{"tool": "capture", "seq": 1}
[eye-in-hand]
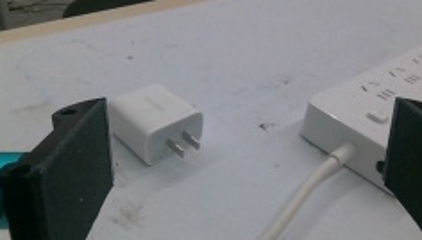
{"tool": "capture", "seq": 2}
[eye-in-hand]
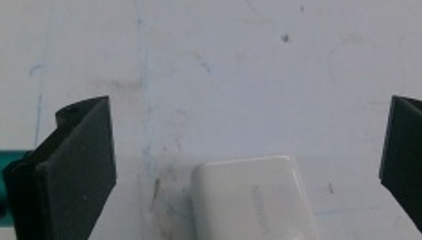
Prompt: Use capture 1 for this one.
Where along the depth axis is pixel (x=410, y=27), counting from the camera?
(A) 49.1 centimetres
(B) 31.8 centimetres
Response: A

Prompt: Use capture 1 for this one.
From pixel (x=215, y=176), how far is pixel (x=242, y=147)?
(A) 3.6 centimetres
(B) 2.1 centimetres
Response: A

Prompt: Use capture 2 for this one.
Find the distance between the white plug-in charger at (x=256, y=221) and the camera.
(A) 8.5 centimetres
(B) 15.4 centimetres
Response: B

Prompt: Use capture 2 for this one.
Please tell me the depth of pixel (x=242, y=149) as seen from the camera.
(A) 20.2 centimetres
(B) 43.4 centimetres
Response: A

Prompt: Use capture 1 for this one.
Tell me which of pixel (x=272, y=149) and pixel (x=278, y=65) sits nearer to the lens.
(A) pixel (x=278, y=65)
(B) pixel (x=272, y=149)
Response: B

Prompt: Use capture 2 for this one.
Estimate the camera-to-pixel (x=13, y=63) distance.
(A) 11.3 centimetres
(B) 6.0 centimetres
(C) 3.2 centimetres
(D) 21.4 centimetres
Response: D

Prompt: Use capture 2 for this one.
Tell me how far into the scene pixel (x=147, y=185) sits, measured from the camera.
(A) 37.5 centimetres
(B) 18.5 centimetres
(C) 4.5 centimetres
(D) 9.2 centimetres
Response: B

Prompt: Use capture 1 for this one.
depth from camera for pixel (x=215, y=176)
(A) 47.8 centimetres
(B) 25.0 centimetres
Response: B

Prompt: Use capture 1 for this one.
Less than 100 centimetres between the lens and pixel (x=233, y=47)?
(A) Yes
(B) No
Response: A

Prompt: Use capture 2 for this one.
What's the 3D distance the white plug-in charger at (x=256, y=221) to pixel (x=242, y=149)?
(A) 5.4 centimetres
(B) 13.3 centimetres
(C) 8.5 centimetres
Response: A

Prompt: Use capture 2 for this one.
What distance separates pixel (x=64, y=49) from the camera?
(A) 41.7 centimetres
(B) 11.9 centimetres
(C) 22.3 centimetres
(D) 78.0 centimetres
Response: C

